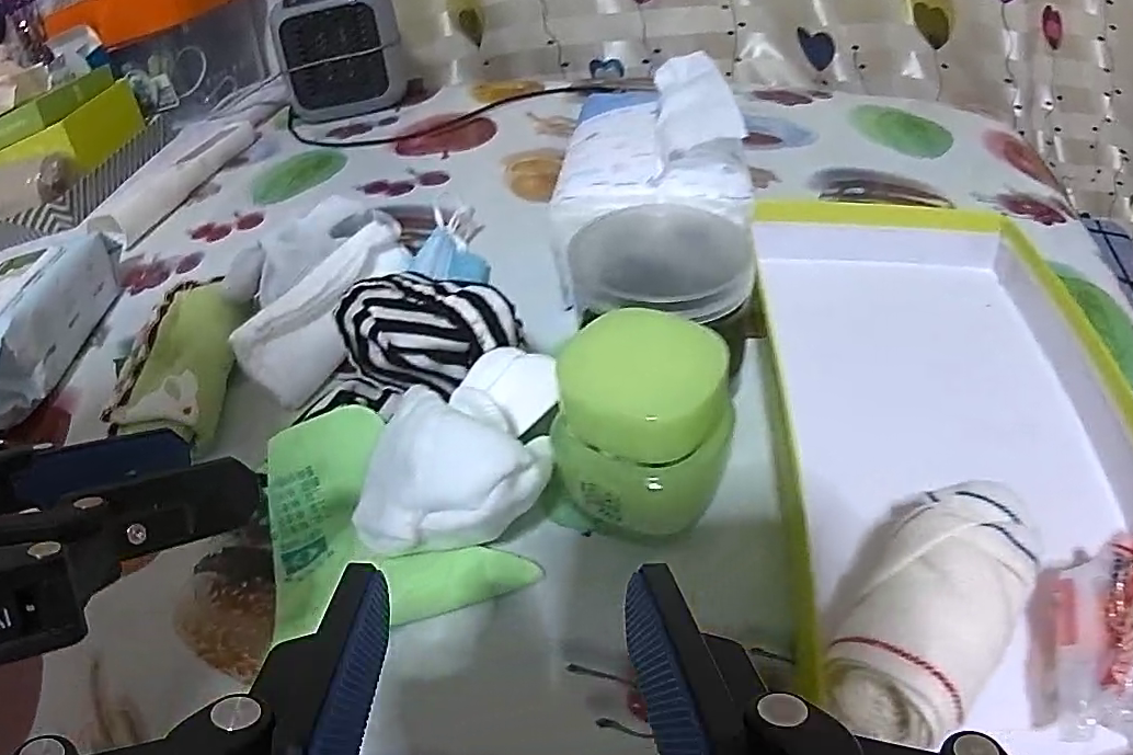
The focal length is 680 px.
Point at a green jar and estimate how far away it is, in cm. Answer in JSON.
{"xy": [642, 426], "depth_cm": 17.9}
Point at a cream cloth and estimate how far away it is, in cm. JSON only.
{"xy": [922, 639], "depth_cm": 12.8}
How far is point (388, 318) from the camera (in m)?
0.25
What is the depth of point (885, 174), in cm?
37.3
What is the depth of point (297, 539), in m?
0.23
